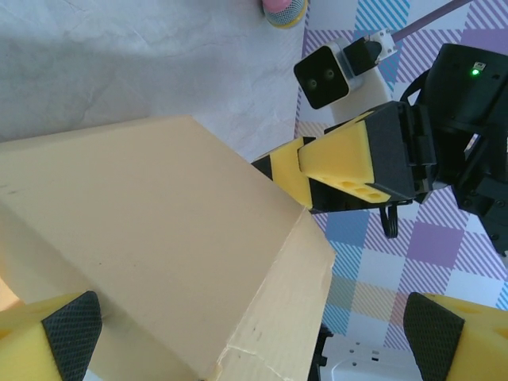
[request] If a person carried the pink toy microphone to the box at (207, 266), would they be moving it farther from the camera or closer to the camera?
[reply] Closer.
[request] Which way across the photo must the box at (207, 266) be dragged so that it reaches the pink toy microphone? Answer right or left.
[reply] Right.
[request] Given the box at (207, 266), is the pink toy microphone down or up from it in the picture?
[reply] Up.
